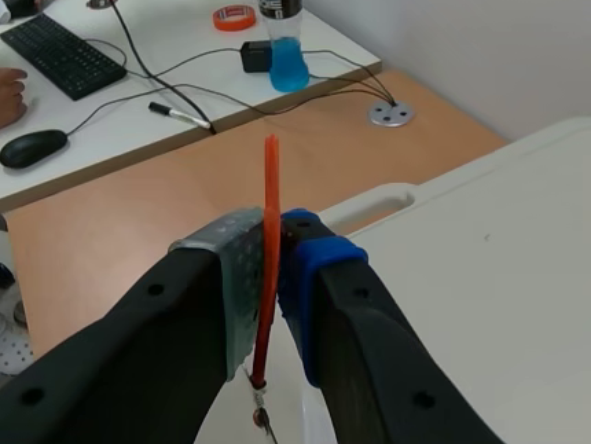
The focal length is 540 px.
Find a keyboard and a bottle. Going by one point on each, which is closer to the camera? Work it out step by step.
Keyboard: pixel (63, 57), depth ≈ 105.6 cm
Bottle: pixel (281, 0), depth ≈ 82.7 cm
Depths: 82.7 < 105.6
Closer to the camera: bottle
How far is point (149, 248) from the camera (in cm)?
70.4
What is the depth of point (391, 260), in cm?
37.4
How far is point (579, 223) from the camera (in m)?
0.388
